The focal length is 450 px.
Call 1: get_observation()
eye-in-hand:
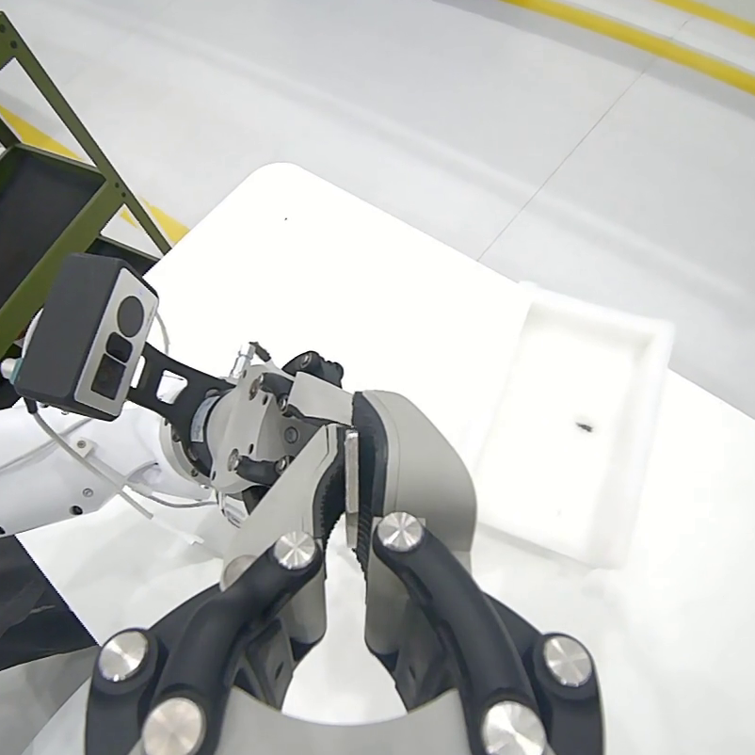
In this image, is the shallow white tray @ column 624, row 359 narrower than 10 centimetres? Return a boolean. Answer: false
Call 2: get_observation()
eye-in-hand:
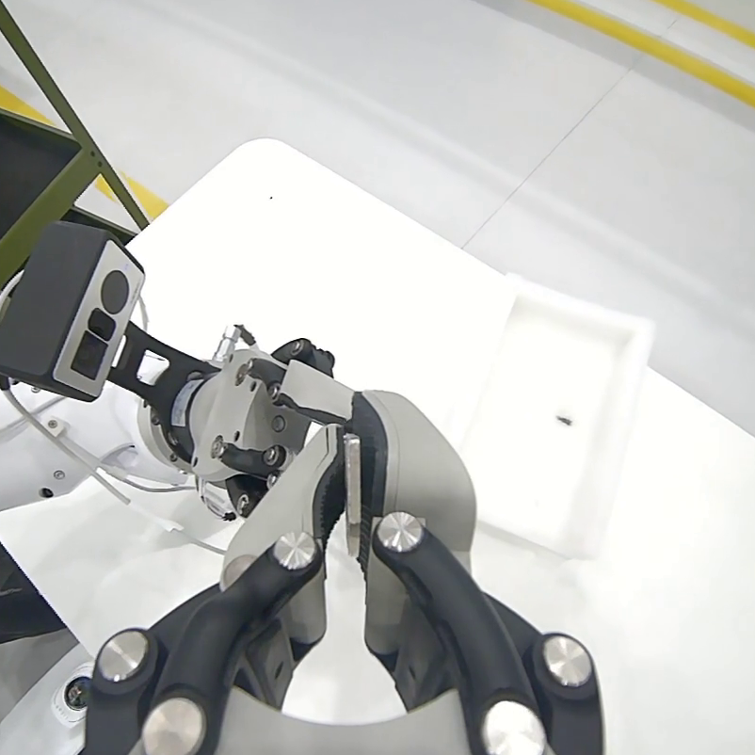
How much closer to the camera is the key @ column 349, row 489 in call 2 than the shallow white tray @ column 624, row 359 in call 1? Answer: 34.0 centimetres
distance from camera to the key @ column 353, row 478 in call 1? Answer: 11.6 centimetres
